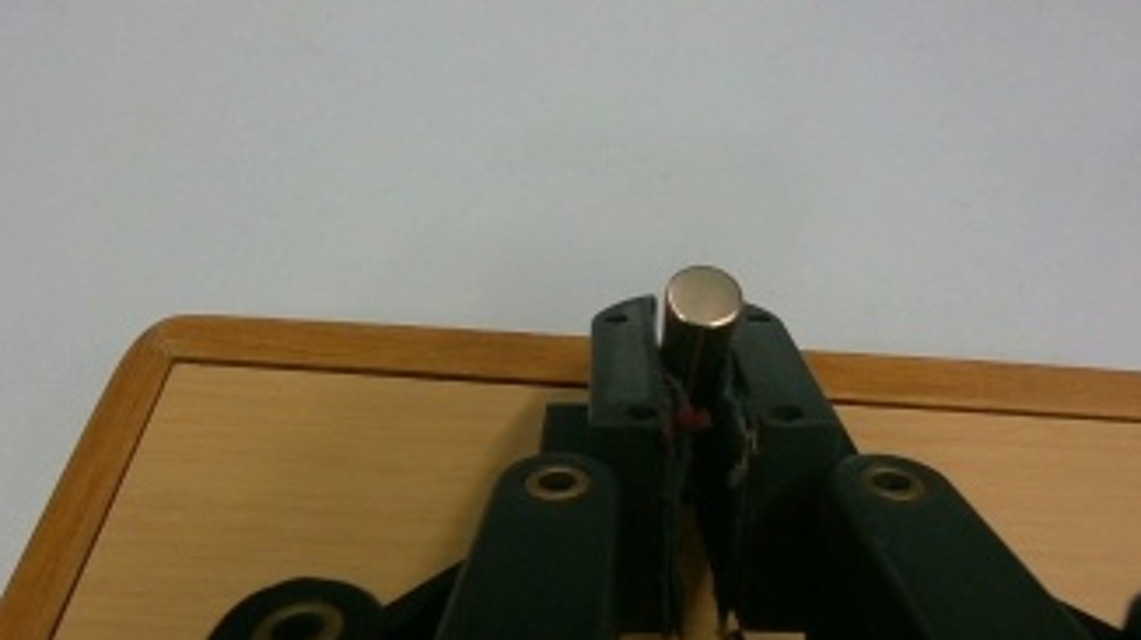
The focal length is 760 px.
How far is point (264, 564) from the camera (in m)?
0.095
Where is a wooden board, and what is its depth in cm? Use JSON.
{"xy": [327, 452], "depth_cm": 10.1}
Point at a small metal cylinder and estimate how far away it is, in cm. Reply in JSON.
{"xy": [701, 320], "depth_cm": 8.3}
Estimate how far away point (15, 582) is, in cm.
10.4
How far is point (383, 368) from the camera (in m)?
0.108
